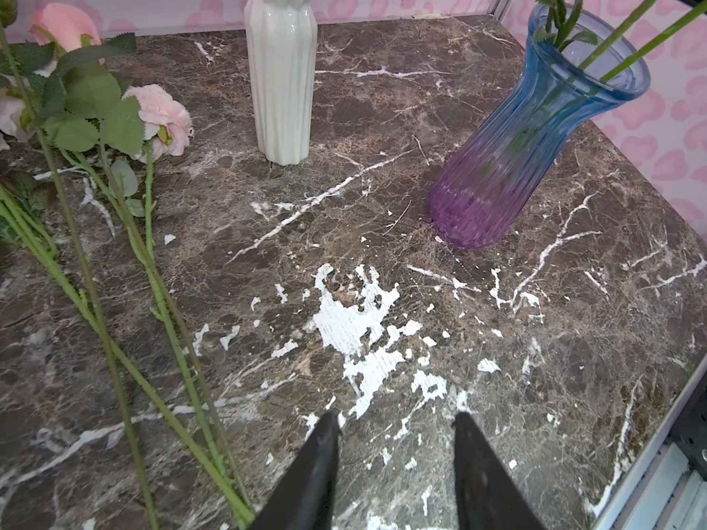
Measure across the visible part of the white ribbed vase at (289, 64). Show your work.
True size ≈ 5.8 cm
Endpoints: (248, 64), (315, 64)
Size in the image = 315 − 248 = 67 px
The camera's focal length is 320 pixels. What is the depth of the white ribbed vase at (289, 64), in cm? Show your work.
Distance = focal length × true size ÷ size in the image = 320 × 5.8 ÷ 67 = 27.7 cm
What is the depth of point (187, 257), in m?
0.304
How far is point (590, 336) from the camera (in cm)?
39.4
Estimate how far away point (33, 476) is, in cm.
21.2
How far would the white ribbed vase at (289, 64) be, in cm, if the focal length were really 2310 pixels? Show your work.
Distance = focal length × true size ÷ size in the image = 2310 × 5.8 ÷ 67 = 200.0 cm
